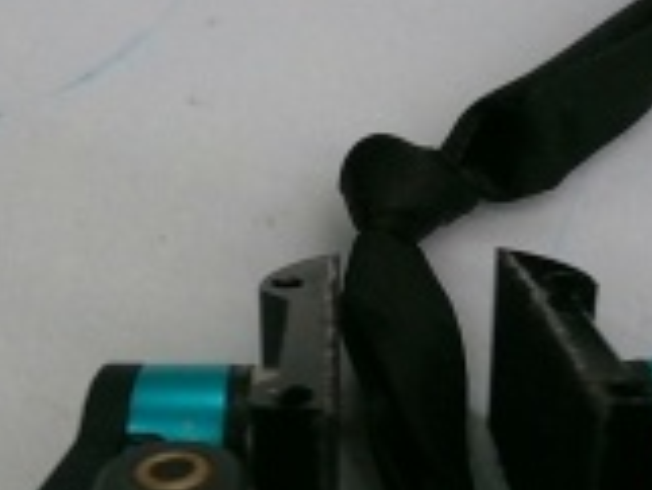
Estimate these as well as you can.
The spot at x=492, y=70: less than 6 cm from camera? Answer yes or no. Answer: No
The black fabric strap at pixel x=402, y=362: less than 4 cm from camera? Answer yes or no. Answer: No
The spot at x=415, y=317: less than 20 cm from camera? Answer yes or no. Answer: Yes
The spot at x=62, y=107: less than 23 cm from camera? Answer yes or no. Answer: Yes
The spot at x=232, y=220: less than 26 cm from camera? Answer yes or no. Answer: Yes
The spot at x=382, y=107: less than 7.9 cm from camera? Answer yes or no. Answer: No
